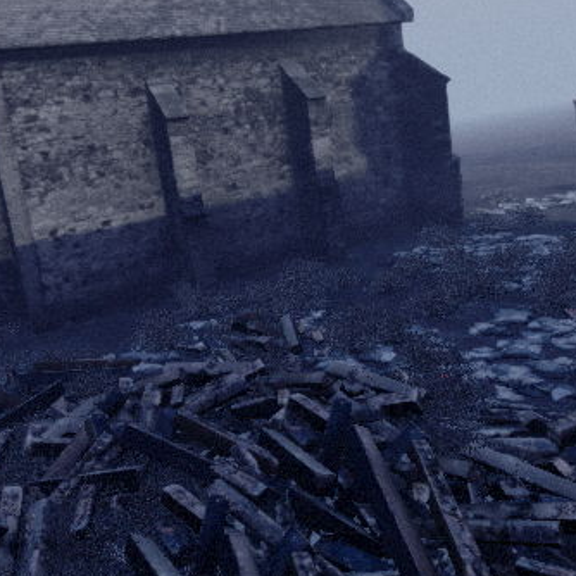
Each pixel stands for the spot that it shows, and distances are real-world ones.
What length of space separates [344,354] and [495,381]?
2308 millimetres

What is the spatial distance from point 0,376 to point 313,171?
1014 cm

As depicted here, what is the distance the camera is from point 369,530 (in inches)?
210

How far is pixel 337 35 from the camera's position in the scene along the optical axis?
55.9 feet

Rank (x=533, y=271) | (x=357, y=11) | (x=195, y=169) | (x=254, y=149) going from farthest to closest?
(x=357, y=11) > (x=254, y=149) > (x=195, y=169) > (x=533, y=271)

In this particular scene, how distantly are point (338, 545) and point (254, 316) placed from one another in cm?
641

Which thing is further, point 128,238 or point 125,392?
point 128,238

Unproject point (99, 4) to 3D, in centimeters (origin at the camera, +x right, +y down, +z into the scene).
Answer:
(-494, -746, 1330)

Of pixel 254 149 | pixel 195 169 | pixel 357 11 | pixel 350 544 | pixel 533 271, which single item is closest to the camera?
pixel 350 544

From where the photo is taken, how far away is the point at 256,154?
1601cm

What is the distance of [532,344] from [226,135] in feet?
31.9

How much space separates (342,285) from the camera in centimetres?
1386

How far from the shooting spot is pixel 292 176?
1684 cm

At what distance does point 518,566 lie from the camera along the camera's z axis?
4.60 m

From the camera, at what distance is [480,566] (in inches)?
184

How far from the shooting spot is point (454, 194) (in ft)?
62.3

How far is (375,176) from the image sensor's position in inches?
734

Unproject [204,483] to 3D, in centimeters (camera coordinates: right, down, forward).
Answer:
(-95, 210, 612)

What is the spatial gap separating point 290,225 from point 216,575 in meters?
13.0

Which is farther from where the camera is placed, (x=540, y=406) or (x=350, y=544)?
(x=540, y=406)

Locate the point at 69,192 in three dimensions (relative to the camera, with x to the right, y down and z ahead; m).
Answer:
(-5.54, -2.44, 13.14)

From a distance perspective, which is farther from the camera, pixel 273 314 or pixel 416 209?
pixel 416 209

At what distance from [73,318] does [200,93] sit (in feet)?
23.0
